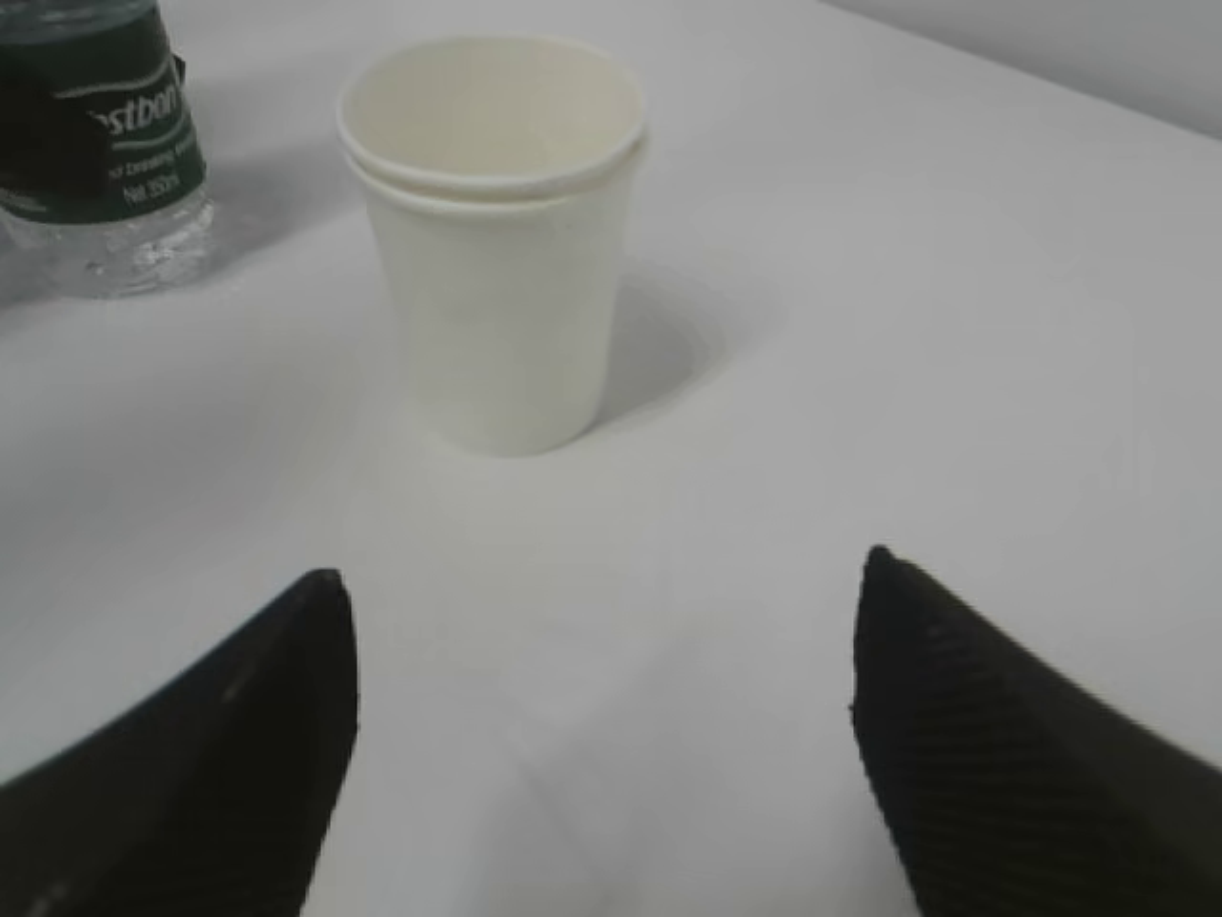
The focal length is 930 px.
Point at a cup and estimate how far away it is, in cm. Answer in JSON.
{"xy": [491, 247], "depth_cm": 20.0}
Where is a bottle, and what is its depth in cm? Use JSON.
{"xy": [105, 136], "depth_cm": 26.6}
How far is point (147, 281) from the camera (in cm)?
30.0
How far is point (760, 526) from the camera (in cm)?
24.1
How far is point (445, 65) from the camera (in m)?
0.238
